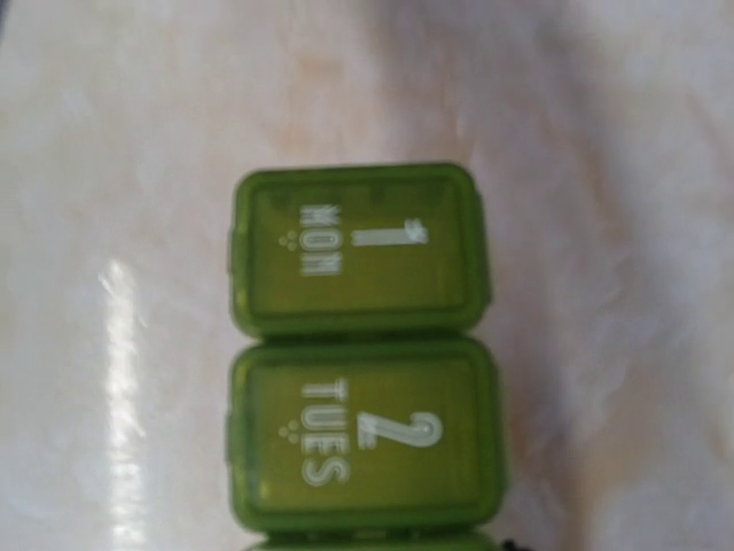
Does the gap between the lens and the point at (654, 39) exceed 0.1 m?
Yes.
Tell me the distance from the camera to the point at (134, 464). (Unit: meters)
Along the camera's viewing axis, the point at (134, 464) is 0.161 m out.
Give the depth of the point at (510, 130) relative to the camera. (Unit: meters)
The point at (510, 130) appears at a camera distance of 0.213 m.
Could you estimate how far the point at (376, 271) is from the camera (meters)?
The scene depth at the point at (376, 271) is 0.088 m.
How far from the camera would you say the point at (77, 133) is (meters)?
The point at (77, 133) lies at roughly 0.206 m from the camera.
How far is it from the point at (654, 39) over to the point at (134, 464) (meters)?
The point at (134, 464) lies at a distance from the point at (654, 39) of about 0.269 m.
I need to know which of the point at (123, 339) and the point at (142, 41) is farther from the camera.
Ranking the point at (123, 339) and the point at (142, 41) by depth, the farther comes out as the point at (142, 41).
